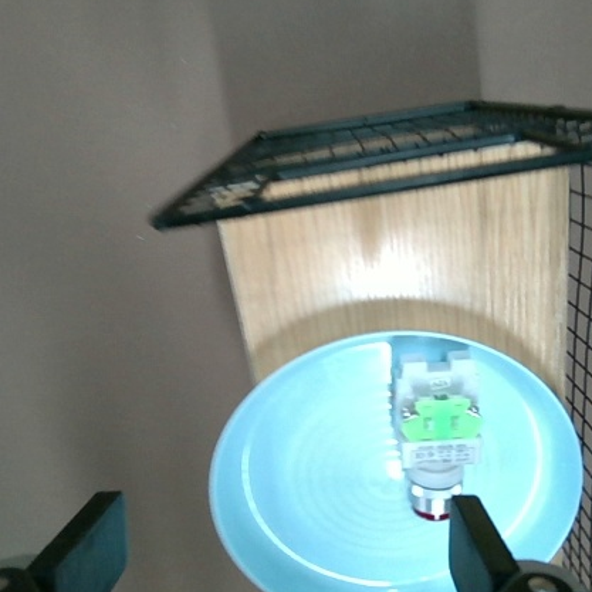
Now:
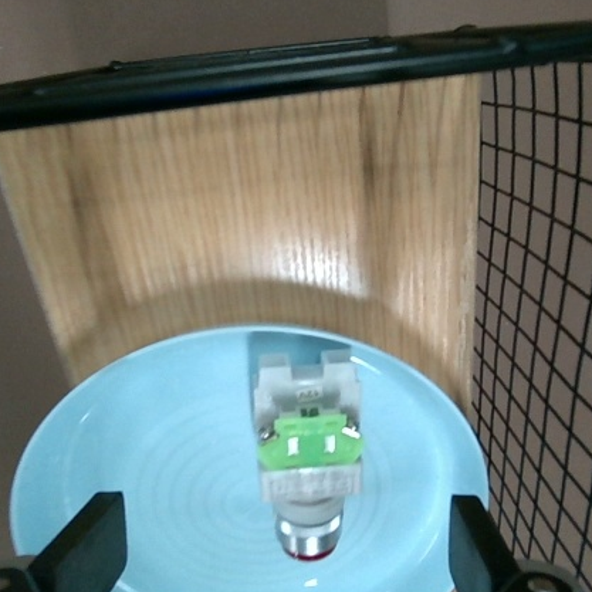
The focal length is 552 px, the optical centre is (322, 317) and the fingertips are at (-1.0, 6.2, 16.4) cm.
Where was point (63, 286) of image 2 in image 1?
[255, 304]
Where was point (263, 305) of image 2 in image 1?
[401, 317]
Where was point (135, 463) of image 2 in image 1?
[298, 442]
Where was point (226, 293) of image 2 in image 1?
[373, 308]
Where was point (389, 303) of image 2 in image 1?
[498, 315]
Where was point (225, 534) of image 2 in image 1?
[362, 503]
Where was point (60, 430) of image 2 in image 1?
[244, 419]
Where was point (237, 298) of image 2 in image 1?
[382, 312]
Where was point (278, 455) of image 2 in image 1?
[417, 430]
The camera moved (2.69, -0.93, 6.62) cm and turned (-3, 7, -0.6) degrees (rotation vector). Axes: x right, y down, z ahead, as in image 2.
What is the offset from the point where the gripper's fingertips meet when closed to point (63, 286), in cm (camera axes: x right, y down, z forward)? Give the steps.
Match in image 1: (255, 304)
Lens distortion: small
Without the rotation = (255, 304) rotated by (3, -7, 0.6) degrees = (185, 273)
Shift in x = 185 - 63 = 122 px
Pixels from centre = 185 - 322 = -137 px
Depth = (focal length · move right - pixels from centre · move ahead) / shift = (552 · 2.69 - (-137) · 6.62) / 122 = (1484.88 - (-906.94)) / 122 = 2391.82 / 122 = 19.6 cm
Right of the camera = (x - centre x) · depth / focal length = (63 - 322) · 19.6 / 552 = -9.2 cm
Down from the camera = (y - centre y) · depth / focal length = (286 - 317) · 19.6 / 552 = -1.1 cm
From the fingertips = (right, down, depth) - fingertips = (-9.2, -1.1, 19.6) - (-1.0, 6.2, 16.4) = (-8.2, -7.3, 3.2) cm
Is that point where the fingertips would close? no
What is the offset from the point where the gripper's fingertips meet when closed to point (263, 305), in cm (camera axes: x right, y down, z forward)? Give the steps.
Match in image 1: (401, 317)
Lens distortion: small
Without the rotation = (401, 317) rotated by (3, -7, 0.6) degrees = (333, 289)
Shift in x = 333 - 263 = 70 px
Pixels from centre = 333 - 322 = 11 px
Depth = (focal length · move right - pixels from centre · move ahead) / shift = (552 · 2.69 - 11 · 6.62) / 70 = (1484.88 - 72.82) / 70 = 1412.06 / 70 = 20.2 cm
Right of the camera = (x - centre x) · depth / focal length = (263 - 322) · 20.2 / 552 = -2.2 cm
Down from the camera = (y - centre y) · depth / focal length = (305 - 317) · 20.2 / 552 = -0.4 cm
From the fingertips = (right, down, depth) - fingertips = (-2.2, -0.4, 20.2) - (-1.0, 6.2, 16.4) = (-1.2, -6.6, 3.8) cm
Is that point where the fingertips would close? no
